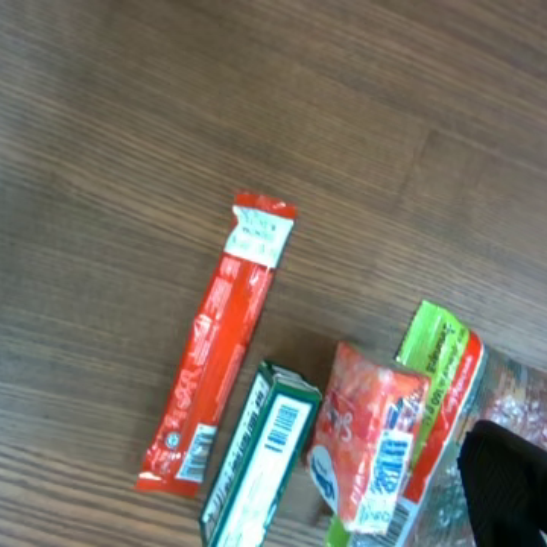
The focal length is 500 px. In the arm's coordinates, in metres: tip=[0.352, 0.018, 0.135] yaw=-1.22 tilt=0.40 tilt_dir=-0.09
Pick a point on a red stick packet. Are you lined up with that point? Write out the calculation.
Red stick packet: at (177, 456)
Going straight down, the gripper lands at: (164, 314)
Error right in the picture ~ 0.005 m
Error up in the picture ~ -0.070 m
Picture right, in the arm's axes = (cos(yaw), sin(yaw)) = (cos(-1.22), sin(-1.22)) = (0.344, -0.939)
Picture up, in the arm's axes = (-sin(yaw), cos(yaw)) = (0.939, 0.344)
Move = error right * picture right + error up * picture up = 0.005 * (0.344, -0.939) + (-0.070) * (0.939, 0.344) = (-0.064, -0.029) m
New position = tip + move = (0.352, 0.018) + (-0.064, -0.029) = (0.288, -0.011) m
Distance to move = sqrt((-0.064)**2 + (-0.029)**2) = 0.070 m
Lined up (within 0.02 m)? 0.070 >= 0.02, so no
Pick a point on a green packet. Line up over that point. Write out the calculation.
Green packet: at (277, 417)
Going straight down, the gripper lands at: (164, 314)
Error right in the picture ~ 0.048 m
Error up in the picture ~ -0.042 m
Picture right, in the arm's axes = (cos(yaw), sin(yaw)) = (cos(-1.22), sin(-1.22)) = (0.344, -0.939)
Picture up, in the arm's axes = (-sin(yaw), cos(yaw)) = (0.939, 0.344)
Move = error right * picture right + error up * picture up = 0.048 * (0.344, -0.939) + (-0.042) * (0.939, 0.344) = (-0.023, -0.060) m
New position = tip + move = (0.352, 0.018) + (-0.023, -0.060) = (0.329, -0.042) m
Distance to move = sqrt((-0.023)**2 + (-0.060)**2) = 0.064 m
Lined up already (within 0.02 m)? 0.064 >= 0.02, so no
